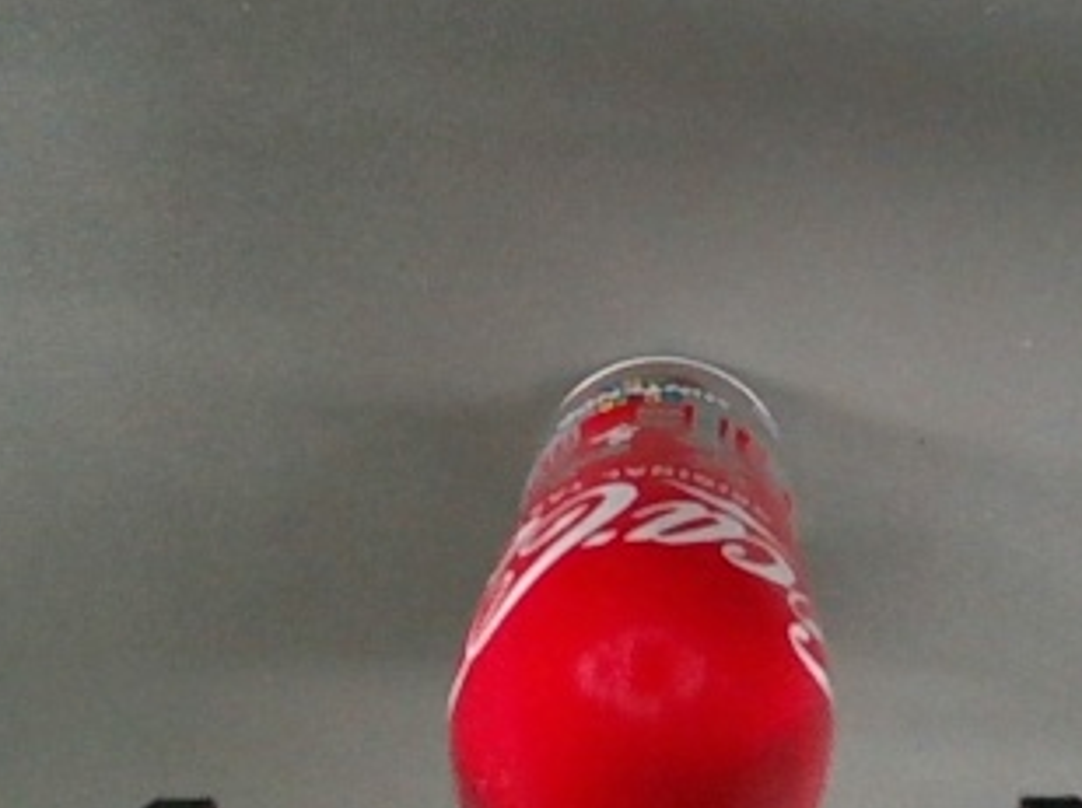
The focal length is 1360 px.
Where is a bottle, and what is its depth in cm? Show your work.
Position in the image: (639, 711)
Edge pixels: (456, 779), (823, 782)
Apparent size = √((823 - 456)² + (782 - 779)²) = 367 px
True size ≈ 4.4 cm
Depth = focal length · true size / apparent size = 1360 · 4.4 / 367 = 16.3 cm
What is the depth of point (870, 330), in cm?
28.1
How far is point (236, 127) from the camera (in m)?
0.27
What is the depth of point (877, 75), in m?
0.27
